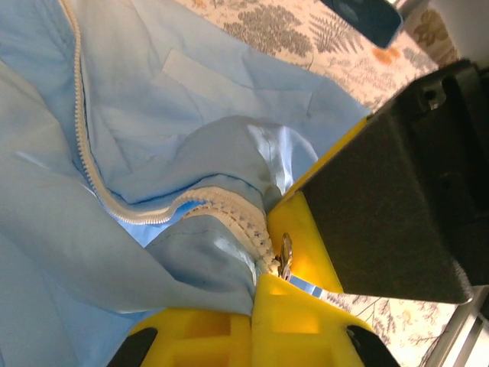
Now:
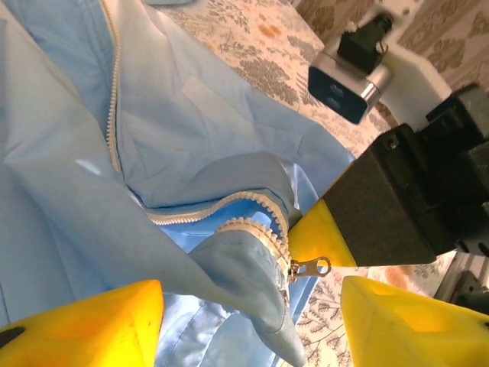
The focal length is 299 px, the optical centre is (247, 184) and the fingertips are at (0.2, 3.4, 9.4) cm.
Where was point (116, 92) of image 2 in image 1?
[82, 87]
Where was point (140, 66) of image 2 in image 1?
[111, 52]
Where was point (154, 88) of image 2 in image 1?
[130, 74]
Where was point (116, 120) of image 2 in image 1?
[87, 121]
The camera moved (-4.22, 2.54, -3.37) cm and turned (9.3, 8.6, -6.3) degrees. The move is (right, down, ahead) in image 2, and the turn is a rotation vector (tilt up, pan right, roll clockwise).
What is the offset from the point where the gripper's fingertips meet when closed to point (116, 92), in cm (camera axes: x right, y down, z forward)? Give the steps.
Same point in image 1: (82, 87)
Lens distortion: small
Corrected for the turn = (82, 87) rotated by (-9.3, -8.6, 6.3) degrees = (37, 111)
Shift in x = 37 − 116 = -79 px
Pixels from centre = 37 − 247 = -210 px
Depth = (focal length × move right − pixels from centre × move ahead) / shift = (299 × (-4.22) − (-210) × (-3.37)) / (-79) = (-1261.78 − 707.7) / (-79) = -1969.48 / (-79) = 24.9 cm
Right of the camera = (x − centre x) × depth / focal length = (116 − 247) × 24.9 / 299 = -10.9 cm
Down from the camera = (y − centre y) × depth / focal length = (92 − 184) × 24.9 / 299 = -7.7 cm
Offset = (right, down, depth) − fingertips = (-10.9, -7.7, 24.9) − (0.2, 3.4, 9.4) = (-11.1, -11.1, 15.5) cm
Between the fingers? no
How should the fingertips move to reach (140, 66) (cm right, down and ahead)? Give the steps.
Same point in image 1: (111, 52)
Lens distortion: small
Corrected for the turn = (111, 52) rotated by (-9.3, -8.6, 6.3) degrees = (77, 82)
Shift in x = 77 − 140 = -63 px
Pixels from centre = 77 − 247 = -170 px
Depth = (focal length × move right − pixels from centre × move ahead) / shift = (299 × (-4.22) − (-170) × (-3.37)) / (-63) = (-1261.78 − 572.9) / (-63) = -1834.68 / (-63) = 29.1 cm
Right of the camera = (x − centre x) × depth / focal length = (140 − 247) × 29.1 / 299 = -10.4 cm
Down from the camera = (y − centre y) × depth / focal length = (66 − 184) × 29.1 / 299 = -11.5 cm
Offset = (right, down, depth) − fingertips = (-10.4, -11.5, 29.1) − (0.2, 3.4, 9.4) = (-10.6, -14.9, 19.7) cm
Between the fingers? no
